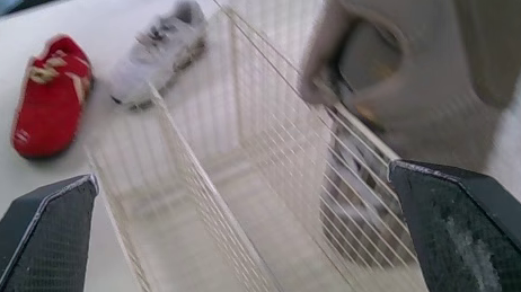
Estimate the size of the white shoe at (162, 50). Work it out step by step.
Real size ≈ 15.2 cm
Endpoints: (113, 99), (202, 13)
Size in the image = √((202 - 113)² + (99 - 13)²) = 124 px
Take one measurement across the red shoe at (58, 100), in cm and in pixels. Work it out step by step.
Real size ≈ 7.1 cm
Endpoints: (23, 89), (83, 109)
Size in the image = √((83 - 23)² + (109 - 89)²) = 63 px
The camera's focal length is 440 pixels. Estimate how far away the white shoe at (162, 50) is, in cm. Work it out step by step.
Depth = focal length × real size / size in the image = 440 × 15.2 / 124 = 53.9 cm
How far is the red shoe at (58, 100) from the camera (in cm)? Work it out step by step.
Depth = focal length × real size / size in the image = 440 × 7.1 / 63 = 49.6 cm
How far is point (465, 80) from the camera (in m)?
0.17
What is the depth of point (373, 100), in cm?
19.9
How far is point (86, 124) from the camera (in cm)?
51.3
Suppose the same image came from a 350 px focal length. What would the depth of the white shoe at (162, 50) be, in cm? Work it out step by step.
Depth = focal length × real size / size in the image = 350 × 15.2 / 124 = 42.9 cm
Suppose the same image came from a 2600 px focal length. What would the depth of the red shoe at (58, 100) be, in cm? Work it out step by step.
Depth = focal length × real size / size in the image = 2600 × 7.1 / 63 = 293.0 cm
